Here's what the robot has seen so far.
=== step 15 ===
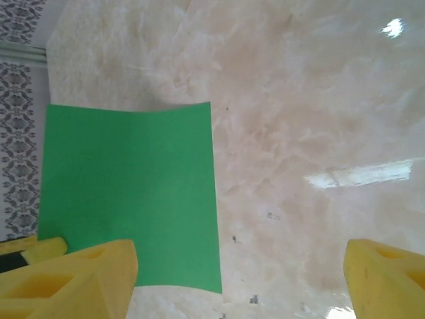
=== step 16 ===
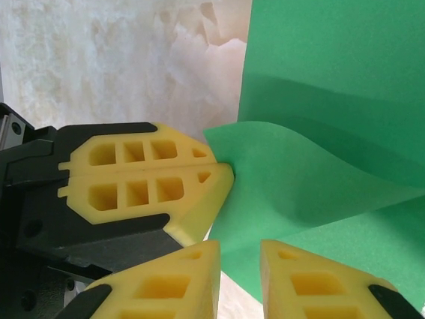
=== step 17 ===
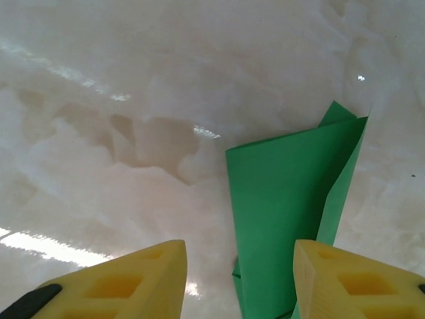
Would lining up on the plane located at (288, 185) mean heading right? Yes
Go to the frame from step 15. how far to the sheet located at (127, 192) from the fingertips That's about 24.1 centimeters.
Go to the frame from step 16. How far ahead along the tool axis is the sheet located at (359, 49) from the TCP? 3.4 centimeters from the fingertips.
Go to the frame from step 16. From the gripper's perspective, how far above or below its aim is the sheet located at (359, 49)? Estimate: 5.7 centimeters up.
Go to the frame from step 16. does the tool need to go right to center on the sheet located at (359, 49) Yes
